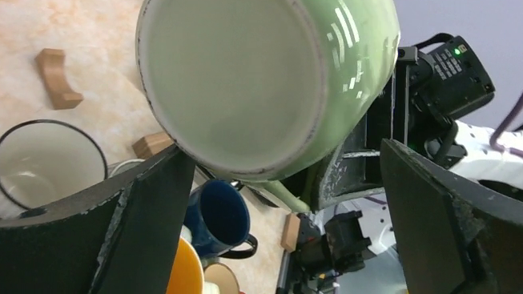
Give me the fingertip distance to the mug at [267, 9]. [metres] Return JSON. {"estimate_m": 0.071}
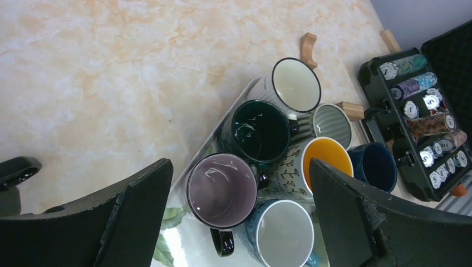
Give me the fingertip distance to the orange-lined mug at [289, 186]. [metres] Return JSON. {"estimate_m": 0.188}
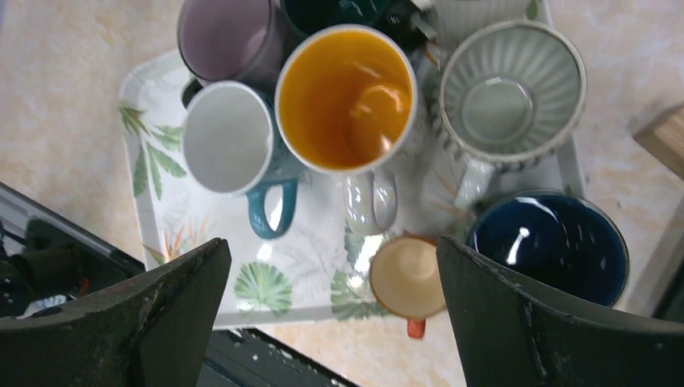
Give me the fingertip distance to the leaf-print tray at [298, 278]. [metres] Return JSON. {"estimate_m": 0.219}
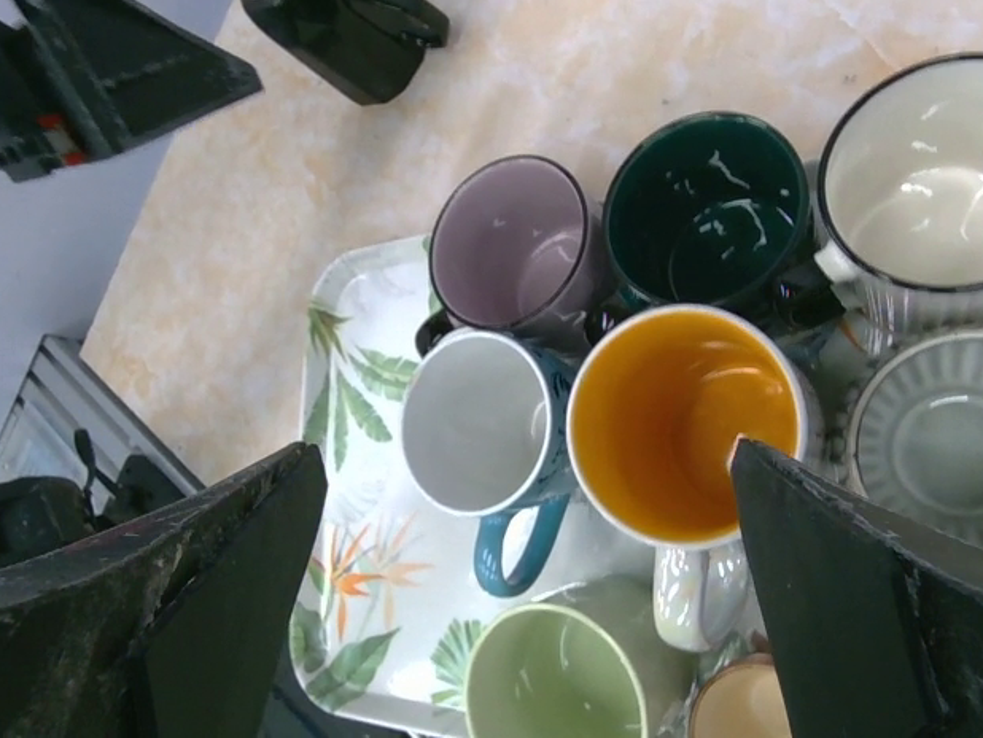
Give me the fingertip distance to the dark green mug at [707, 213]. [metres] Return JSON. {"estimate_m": 0.254}
